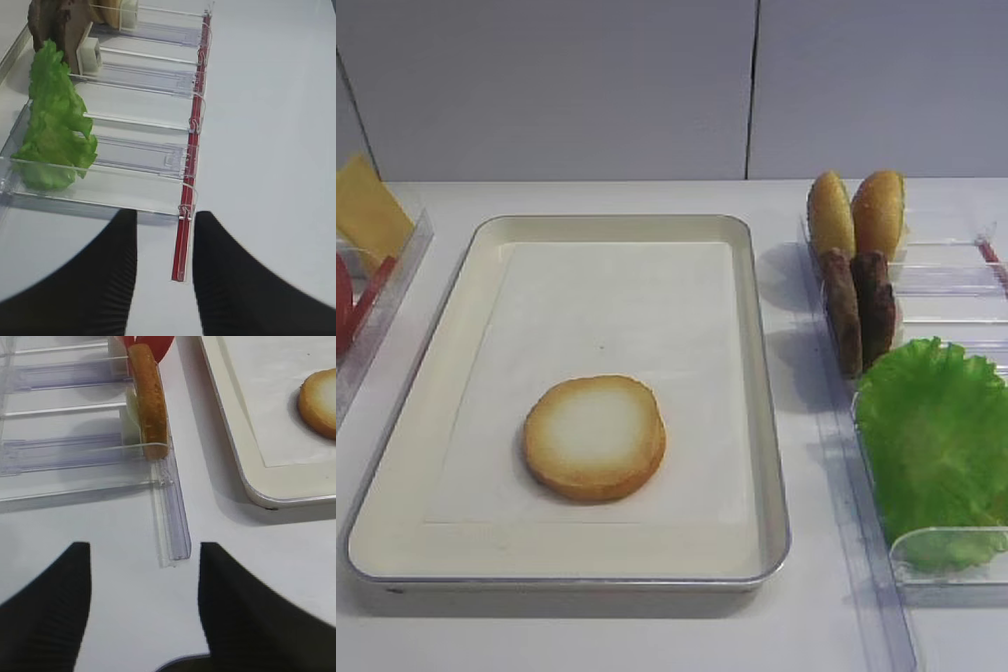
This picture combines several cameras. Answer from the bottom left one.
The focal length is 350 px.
The bare table near 57,538 is at a depth of 30.2 centimetres.
The Euclidean distance from the surface at 182,531 to the bare table near 57,538 measures 10.8 centimetres.
For the surface at 218,483 versus the surface at 47,614, the deeper object is the surface at 218,483.
